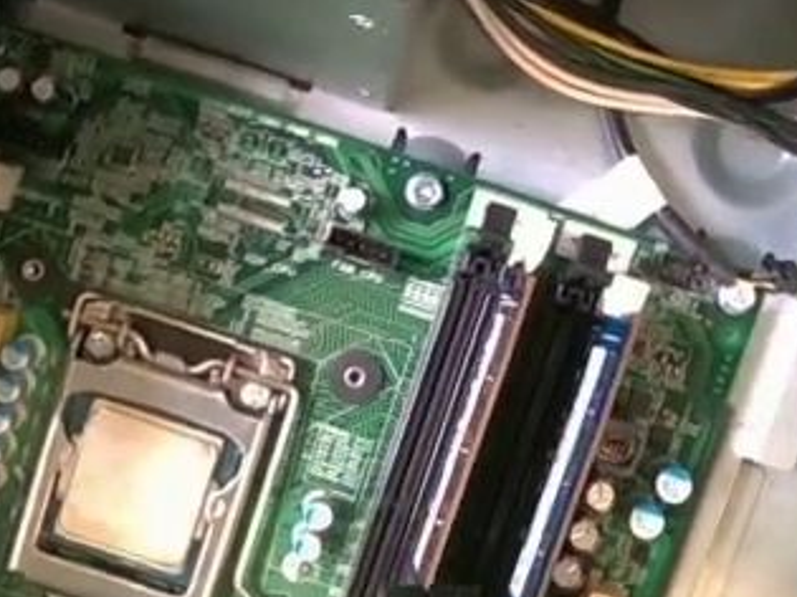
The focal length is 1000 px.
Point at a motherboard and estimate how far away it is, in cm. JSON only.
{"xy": [64, 378], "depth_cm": 22.0}
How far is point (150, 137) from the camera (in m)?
0.22
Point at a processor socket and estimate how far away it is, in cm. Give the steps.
Pixel: (173, 423)
Opposite edges: (42, 444), (270, 502)
Size in the image = sqrt((270 - 42)^2 + (502 - 444)^2) = 235 px
Actual size ≈ 5.2 cm
Distance = focal length * actual size / size in the image = 1000 * 5.2 / 235 = 22.1 cm
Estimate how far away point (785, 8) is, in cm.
22.5
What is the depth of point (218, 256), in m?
0.22
